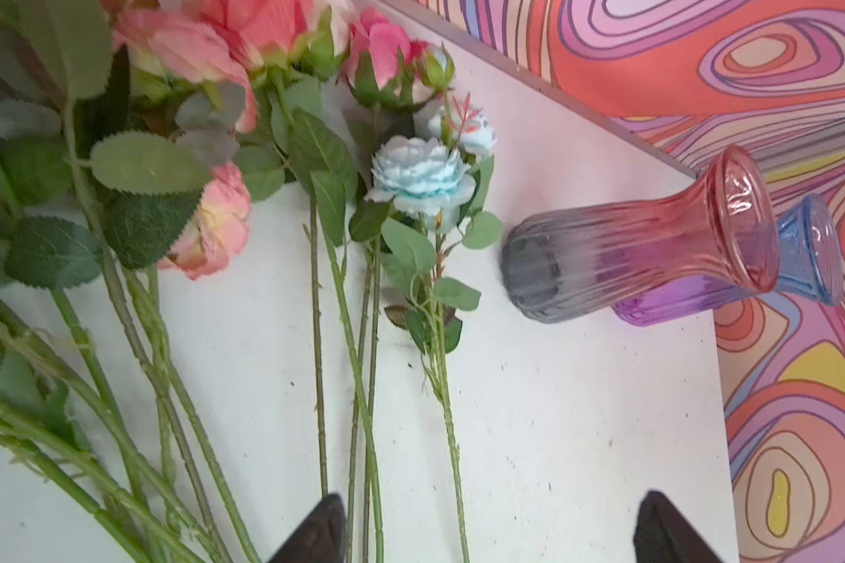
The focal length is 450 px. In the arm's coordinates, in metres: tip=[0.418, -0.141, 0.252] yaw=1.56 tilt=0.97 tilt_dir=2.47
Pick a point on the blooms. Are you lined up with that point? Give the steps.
Blooms: at (252, 5)
Spot straight below the gripper: (214, 436)
Gap right in the picture ~ -0.022 m (measured parallel to the ground, though from here the point appears right of the landing spot)
Gap up in the picture ~ 0.228 m
Picture right, in the arm's axes = (cos(yaw), sin(yaw)) = (cos(1.56), sin(1.56)) = (0.011, 1.000)
Picture up, in the arm's axes = (-sin(yaw), cos(yaw)) = (-1.000, 0.011)
Move = gap right * picture right + gap up * picture up = -0.022 * (0.011, 1.000) + 0.228 * (-1.000, 0.011) = (-0.228, -0.019) m
Goal = tip + move = (0.418, -0.141) + (-0.228, -0.019) = (0.190, -0.160) m
Distance to move = sqrt((-0.228)**2 + (-0.019)**2) = 0.229 m
Lined up (within 0.02 m)? 0.229 >= 0.02, so no
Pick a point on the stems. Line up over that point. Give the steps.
Stems: at (317, 356)
Spot straight below the gripper: (214, 436)
Gap right in the picture ~ 0.051 m
Gap up in the picture ~ 0.046 m
Picture right, in the arm's axes = (cos(yaw), sin(yaw)) = (cos(1.56), sin(1.56)) = (0.011, 1.000)
Picture up, in the arm's axes = (-sin(yaw), cos(yaw)) = (-1.000, 0.011)
Move = gap right * picture right + gap up * picture up = 0.051 * (0.011, 1.000) + 0.046 * (-1.000, 0.011) = (-0.045, 0.052) m
Goal = tip + move = (0.418, -0.141) + (-0.045, 0.052) = (0.373, -0.089) m
Distance to move = sqrt((-0.045)**2 + 0.052**2) = 0.069 m
Lined up before moving (within 0.02 m)? 0.069 >= 0.02, so no
